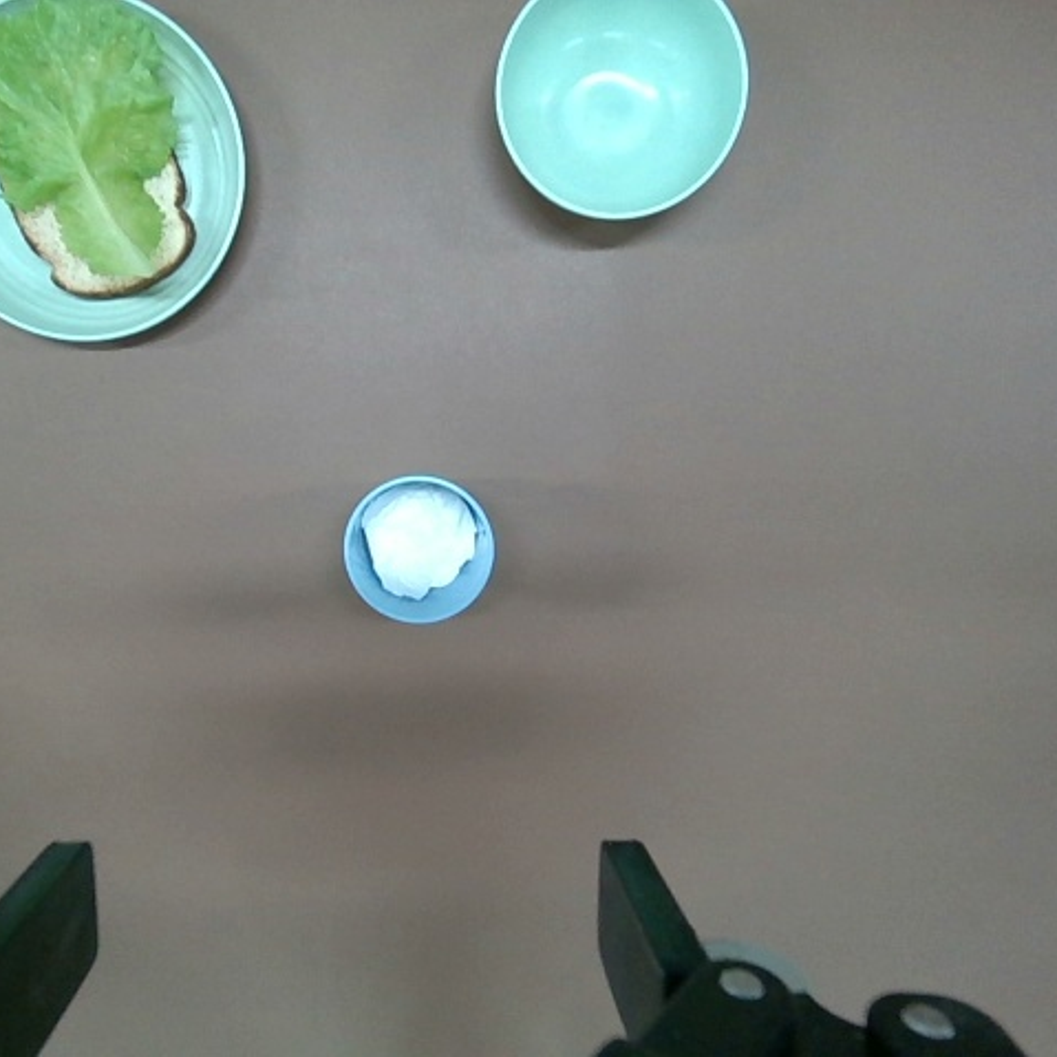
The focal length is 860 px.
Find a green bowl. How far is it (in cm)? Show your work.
Pixel: (621, 91)
Edges: (497, 109), (744, 109)
Size in the image = 744 - 497 = 247 px
Real size ~ 13.4 cm
Depth = focal length * real size / size in the image = 860 * 13.4 / 247 = 46.7 cm
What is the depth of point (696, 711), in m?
0.57
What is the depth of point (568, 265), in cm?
52.6
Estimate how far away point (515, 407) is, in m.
0.54
